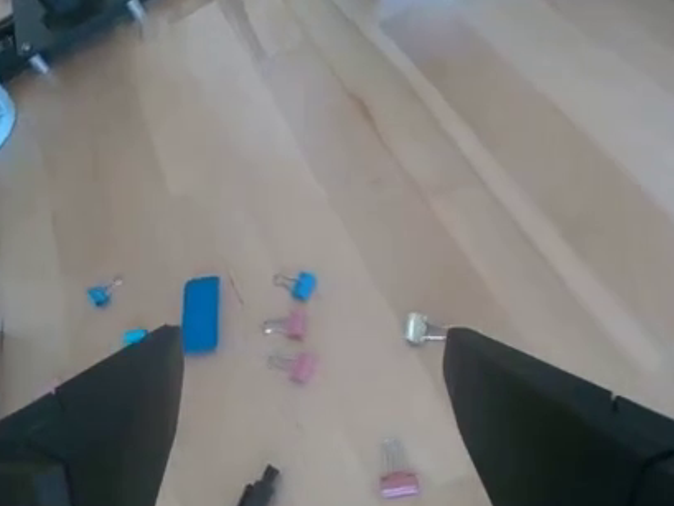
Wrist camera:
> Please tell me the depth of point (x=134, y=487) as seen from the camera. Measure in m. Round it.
approx. 0.07 m
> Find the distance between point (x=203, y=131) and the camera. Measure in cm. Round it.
approx. 39 cm
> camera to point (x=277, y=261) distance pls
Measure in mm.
approx. 317 mm
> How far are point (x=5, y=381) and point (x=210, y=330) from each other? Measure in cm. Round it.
approx. 15 cm
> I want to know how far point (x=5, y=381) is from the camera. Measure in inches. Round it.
approx. 13 in
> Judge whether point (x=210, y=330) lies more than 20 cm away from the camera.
yep
